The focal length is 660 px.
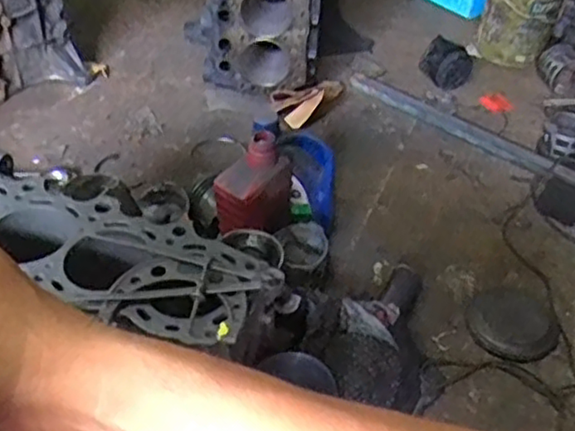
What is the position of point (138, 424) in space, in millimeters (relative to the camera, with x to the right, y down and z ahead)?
(-56, 79, 254)

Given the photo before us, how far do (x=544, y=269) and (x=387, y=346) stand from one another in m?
0.34

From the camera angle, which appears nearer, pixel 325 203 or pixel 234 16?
pixel 325 203

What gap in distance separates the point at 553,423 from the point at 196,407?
2.375ft

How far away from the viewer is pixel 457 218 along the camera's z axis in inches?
45.38

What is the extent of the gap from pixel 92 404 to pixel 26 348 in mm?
33

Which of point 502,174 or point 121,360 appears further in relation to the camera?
point 502,174

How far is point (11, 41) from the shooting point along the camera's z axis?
1.34 metres

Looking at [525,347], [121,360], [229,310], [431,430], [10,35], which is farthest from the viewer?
[10,35]

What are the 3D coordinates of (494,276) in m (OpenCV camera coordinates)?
(0.329, 0.097, 1.034)

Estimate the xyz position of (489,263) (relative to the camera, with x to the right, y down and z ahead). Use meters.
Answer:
(0.329, 0.078, 1.064)

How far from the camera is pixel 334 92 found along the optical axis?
1385mm

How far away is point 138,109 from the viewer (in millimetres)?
1364

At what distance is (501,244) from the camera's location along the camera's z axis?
1.09 metres

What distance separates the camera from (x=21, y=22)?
52.46 inches

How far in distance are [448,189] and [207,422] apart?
1020 millimetres

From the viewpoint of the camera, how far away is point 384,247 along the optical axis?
3.598ft

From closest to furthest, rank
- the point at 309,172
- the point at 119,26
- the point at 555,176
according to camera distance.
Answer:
the point at 309,172
the point at 555,176
the point at 119,26

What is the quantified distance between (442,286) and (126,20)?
1069mm

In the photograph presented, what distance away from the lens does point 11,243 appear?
0.77 m

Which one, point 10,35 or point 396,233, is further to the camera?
point 10,35

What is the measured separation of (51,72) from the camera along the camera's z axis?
4.656 ft

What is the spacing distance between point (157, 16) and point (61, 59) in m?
0.34
